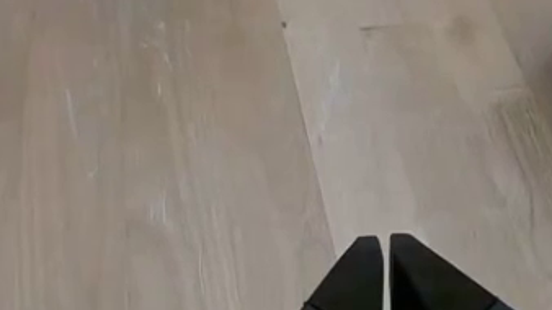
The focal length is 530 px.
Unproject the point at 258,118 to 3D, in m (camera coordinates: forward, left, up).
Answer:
(0.285, 0.008, 0.020)

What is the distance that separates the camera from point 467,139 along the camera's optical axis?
0.937 ft

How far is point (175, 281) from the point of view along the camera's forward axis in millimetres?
239

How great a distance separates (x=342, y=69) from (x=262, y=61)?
0.152ft

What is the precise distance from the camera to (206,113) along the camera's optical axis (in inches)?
11.23

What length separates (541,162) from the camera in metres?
0.28

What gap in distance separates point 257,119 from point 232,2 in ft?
0.29

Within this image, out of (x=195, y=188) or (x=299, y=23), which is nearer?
(x=195, y=188)

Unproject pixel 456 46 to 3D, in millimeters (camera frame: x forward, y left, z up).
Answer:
(320, -113, 68)

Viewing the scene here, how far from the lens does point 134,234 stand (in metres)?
0.25

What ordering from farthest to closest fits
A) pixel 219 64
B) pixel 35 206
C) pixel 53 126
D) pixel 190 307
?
pixel 219 64 → pixel 53 126 → pixel 35 206 → pixel 190 307

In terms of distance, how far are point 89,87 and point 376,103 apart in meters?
0.15

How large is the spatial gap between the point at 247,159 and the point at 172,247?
0.06 metres

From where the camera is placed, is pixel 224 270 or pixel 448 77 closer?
pixel 224 270

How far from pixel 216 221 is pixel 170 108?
69 mm

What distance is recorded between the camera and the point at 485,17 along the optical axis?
0.34 m

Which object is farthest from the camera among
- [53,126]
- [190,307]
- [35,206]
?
[53,126]

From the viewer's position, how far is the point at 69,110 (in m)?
0.28

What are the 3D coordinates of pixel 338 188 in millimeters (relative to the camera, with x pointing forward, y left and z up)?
(266, -33, -17)

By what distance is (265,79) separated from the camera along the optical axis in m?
0.30

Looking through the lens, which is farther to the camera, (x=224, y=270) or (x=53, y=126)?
(x=53, y=126)

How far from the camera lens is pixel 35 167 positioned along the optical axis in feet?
0.87

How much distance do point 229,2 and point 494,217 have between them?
0.654 ft
